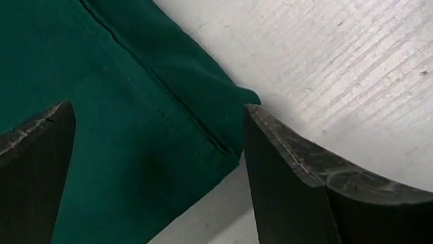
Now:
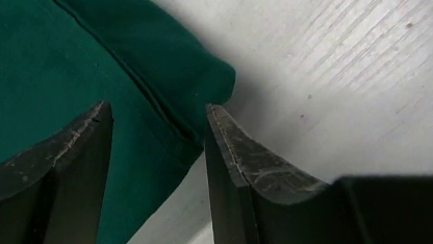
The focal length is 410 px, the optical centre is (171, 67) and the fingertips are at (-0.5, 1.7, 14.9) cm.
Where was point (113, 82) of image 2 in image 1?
[146, 98]
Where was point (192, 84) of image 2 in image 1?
[220, 107]
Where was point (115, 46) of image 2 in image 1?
[149, 64]
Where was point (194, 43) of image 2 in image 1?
[217, 69]
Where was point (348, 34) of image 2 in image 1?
[365, 76]
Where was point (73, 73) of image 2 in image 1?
[106, 86]
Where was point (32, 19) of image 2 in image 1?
[70, 31]
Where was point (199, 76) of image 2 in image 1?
[223, 98]
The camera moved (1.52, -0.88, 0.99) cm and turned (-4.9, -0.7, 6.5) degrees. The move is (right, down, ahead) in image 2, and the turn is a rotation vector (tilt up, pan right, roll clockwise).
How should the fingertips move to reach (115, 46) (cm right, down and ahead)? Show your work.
Same point in image 1: (149, 64)
Lens distortion: small
With the camera's turn undone = (149, 64) rotated by (4.9, 0.7, -6.5) degrees = (152, 31)
Parallax in x = 152 - 115 = 37 px
Pixels from centre = 152 - 171 = -19 px
Depth = (focal length * move right - pixels from centre * move ahead) / parallax = (410 * 1.52 - (-19) * 0.99) / 37 = (623.2 - (-18.81)) / 37 = 642.01 / 37 = 17.4 cm
Right of the camera = (x - centre x) * depth / focal length = (115 - 171) * 17.4 / 410 = -2.4 cm
Down from the camera = (y - centre y) * depth / focal length = (46 - 67) * 17.4 / 410 = -0.9 cm
From the fingertips = (right, down, depth) - fingertips = (-2.4, -0.9, 17.4) - (-0.5, 1.7, 14.9) = (-1.9, -2.6, 2.5) cm
Between the fingers? no
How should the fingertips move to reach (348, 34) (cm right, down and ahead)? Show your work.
Same point in image 1: (365, 76)
Lens distortion: small
With the camera's turn undone = (365, 76) rotated by (4.9, 0.7, -6.5) degrees = (370, 18)
Parallax in x = 370 - 348 = 22 px
Pixels from centre = 370 - 171 = 199 px
Depth = (focal length * move right - pixels from centre * move ahead) / parallax = (410 * 1.52 - 199 * 0.99) / 22 = (623.2 - 197.01) / 22 = 426.19 / 22 = 19.4 cm
Right of the camera = (x - centre x) * depth / focal length = (348 - 171) * 19.4 / 410 = 8.4 cm
Down from the camera = (y - centre y) * depth / focal length = (34 - 67) * 19.4 / 410 = -1.6 cm
From the fingertips = (right, down, depth) - fingertips = (8.4, -1.6, 19.4) - (-0.5, 1.7, 14.9) = (8.9, -3.3, 4.5) cm
Between the fingers? no
